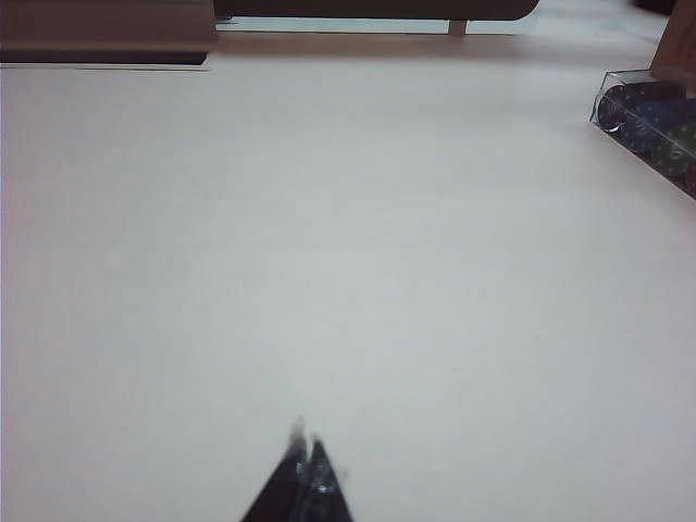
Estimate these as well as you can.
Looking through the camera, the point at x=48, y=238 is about 32.6cm away.
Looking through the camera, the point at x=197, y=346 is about 25.8cm away.
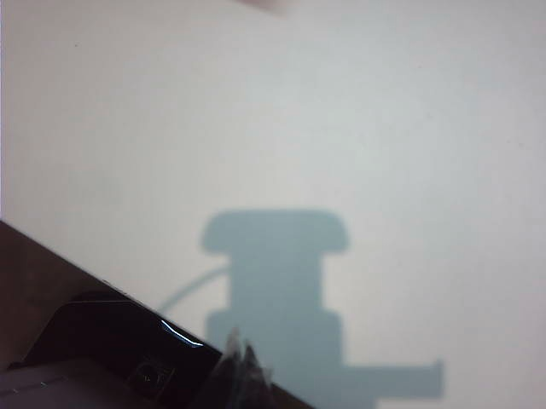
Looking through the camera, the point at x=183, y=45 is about 26.9cm away.
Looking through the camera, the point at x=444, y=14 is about 26.6cm away.
